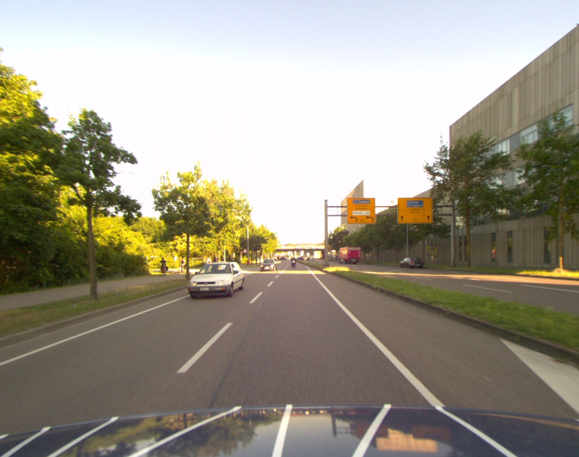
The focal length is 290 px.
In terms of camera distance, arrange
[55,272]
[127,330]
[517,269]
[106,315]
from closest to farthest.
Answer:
[127,330]
[106,315]
[55,272]
[517,269]

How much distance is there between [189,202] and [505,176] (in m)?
30.6

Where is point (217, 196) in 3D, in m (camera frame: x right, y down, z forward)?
(-6.85, -2.95, 28.23)

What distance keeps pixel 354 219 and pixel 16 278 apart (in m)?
29.4

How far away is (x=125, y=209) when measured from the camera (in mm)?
12173

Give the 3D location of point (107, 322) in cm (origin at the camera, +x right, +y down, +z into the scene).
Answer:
(-503, 261, 777)

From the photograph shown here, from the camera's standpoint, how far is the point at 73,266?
19.1 metres

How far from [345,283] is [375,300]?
249 inches

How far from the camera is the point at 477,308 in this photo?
704 centimetres

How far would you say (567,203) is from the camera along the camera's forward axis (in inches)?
857

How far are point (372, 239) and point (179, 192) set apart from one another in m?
46.9

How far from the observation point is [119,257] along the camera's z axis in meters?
24.8

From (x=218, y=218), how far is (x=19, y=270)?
600 inches

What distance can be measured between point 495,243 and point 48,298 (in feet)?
143

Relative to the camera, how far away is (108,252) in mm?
23774

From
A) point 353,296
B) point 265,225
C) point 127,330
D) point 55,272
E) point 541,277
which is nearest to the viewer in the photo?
point 127,330

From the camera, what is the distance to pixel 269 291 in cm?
1381

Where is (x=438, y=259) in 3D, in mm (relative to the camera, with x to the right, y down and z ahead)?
(25455, 5466, 49197)

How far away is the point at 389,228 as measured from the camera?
163 feet

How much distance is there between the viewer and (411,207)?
33.5m

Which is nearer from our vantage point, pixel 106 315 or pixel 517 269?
pixel 106 315

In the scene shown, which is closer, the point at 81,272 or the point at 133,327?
the point at 133,327

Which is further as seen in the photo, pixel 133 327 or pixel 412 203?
pixel 412 203
